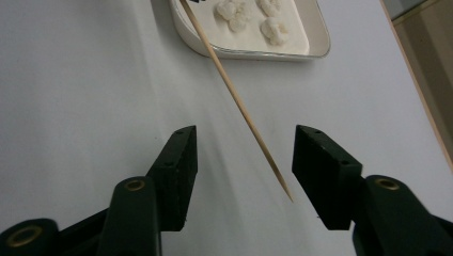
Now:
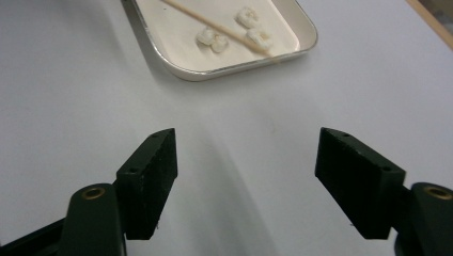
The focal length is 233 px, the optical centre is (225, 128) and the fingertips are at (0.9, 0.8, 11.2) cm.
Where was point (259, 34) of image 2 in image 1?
[278, 25]
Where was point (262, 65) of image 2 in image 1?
[273, 59]
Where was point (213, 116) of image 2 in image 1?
[217, 101]
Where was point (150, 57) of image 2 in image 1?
[160, 10]
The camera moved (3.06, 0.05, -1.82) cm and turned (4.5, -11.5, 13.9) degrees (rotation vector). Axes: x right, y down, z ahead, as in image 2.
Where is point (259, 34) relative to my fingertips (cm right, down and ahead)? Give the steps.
Match in image 1: (278, 25)
Lens distortion: small
Corrected for the turn = (278, 25) rotated by (-4.5, 11.5, -13.9) degrees = (301, 25)
Parallax in x = 301 - 259 = 42 px
Pixels from centre = 301 - 225 = 76 px
Depth = (focal length × move right - pixels from centre × move ahead) / parallax = (233 × 3.06 - 76 × (-1.82)) / 42 = (712.98 - (-138.32)) / 42 = 851.3 / 42 = 20.3 cm
Right of the camera = (x - centre x) × depth / focal length = (259 - 225) × 20.3 / 233 = 3.0 cm
Down from the camera = (y - centre y) × depth / focal length = (34 - 128) × 20.3 / 233 = -8.2 cm
From the fingertips = (right, down, depth) - fingertips = (3.0, -8.2, 20.3) - (0.9, 0.8, 11.2) = (2.1, -9.0, 9.1) cm
Between the fingers? no
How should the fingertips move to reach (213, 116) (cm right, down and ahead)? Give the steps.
Match in image 1: (217, 101)
Lens distortion: small
Corrected for the turn = (217, 101) rotated by (-4.5, 11.5, -13.9) degrees = (259, 116)
Parallax in x = 259 - 213 = 46 px
Pixels from centre = 259 - 225 = 34 px
Depth = (focal length × move right - pixels from centre × move ahead) / parallax = (233 × 3.06 - 34 × (-1.82)) / 46 = (712.98 - (-61.88)) / 46 = 774.86 / 46 = 16.8 cm
Right of the camera = (x - centre x) × depth / focal length = (213 - 225) × 16.8 / 233 = -0.9 cm
Down from the camera = (y - centre y) × depth / focal length = (116 - 128) × 16.8 / 233 = -0.9 cm
From the fingertips = (right, down, depth) - fingertips = (-0.9, -0.9, 16.8) - (0.9, 0.8, 11.2) = (-1.8, -1.7, 5.6) cm
Between the fingers? no
